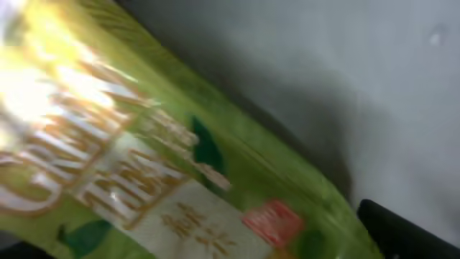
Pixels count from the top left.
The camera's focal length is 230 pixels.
[INFO] the green packet sideways distance from gripper (inches): 0.8 left
[INFO] gripper-frame vertical shift to the green packet (inches): 1.4 up
